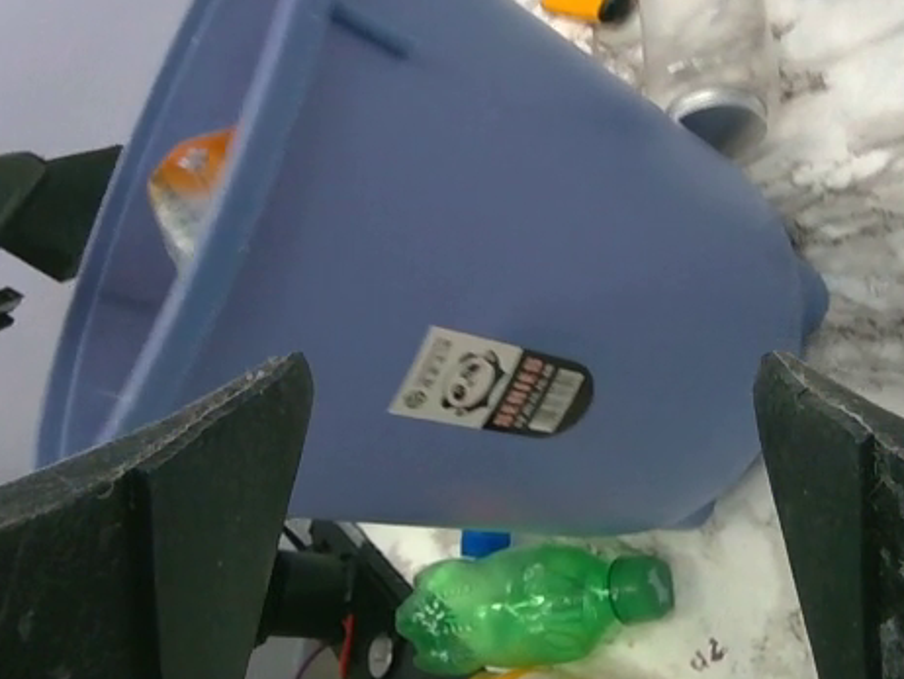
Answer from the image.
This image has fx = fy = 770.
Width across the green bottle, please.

57 millimeters

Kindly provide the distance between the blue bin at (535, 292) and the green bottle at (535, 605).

220 millimeters

